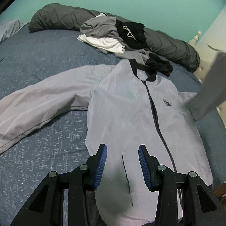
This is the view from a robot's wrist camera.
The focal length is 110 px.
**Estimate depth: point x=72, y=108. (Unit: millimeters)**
262

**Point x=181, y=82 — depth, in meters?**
0.647

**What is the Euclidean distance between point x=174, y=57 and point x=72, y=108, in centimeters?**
93.8

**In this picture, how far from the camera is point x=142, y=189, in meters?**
0.196

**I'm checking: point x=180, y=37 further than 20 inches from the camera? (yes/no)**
yes

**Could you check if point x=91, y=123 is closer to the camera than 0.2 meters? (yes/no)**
no

